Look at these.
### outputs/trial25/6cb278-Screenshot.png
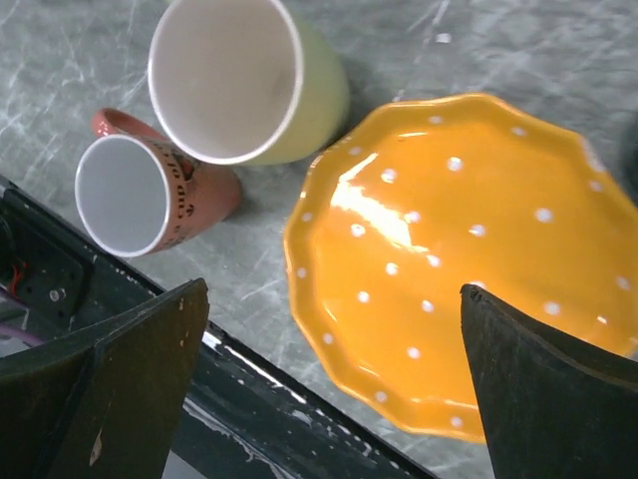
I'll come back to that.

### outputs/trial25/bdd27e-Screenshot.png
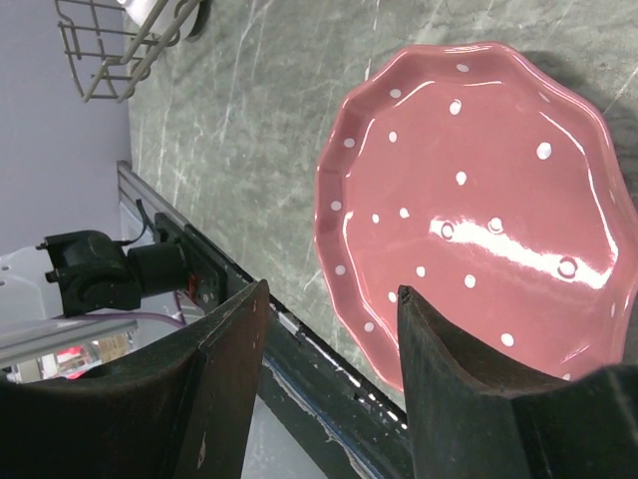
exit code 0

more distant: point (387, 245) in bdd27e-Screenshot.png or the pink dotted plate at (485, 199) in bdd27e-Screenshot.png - Point (387, 245) in bdd27e-Screenshot.png
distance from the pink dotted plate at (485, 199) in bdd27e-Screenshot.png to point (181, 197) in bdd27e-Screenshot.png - 0.434 m
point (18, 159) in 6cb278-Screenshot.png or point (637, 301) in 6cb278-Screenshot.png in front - Point (637, 301) in 6cb278-Screenshot.png
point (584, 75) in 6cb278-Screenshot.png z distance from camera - 0.228 m
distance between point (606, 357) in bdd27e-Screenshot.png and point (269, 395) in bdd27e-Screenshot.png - 0.342 m
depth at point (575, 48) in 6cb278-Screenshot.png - 0.228 m
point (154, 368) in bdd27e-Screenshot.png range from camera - 0.077 m
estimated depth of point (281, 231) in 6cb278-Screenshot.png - 0.313 m
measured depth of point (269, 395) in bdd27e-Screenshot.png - 0.443 m
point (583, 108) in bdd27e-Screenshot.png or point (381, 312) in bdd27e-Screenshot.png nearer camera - Point (583, 108) in bdd27e-Screenshot.png
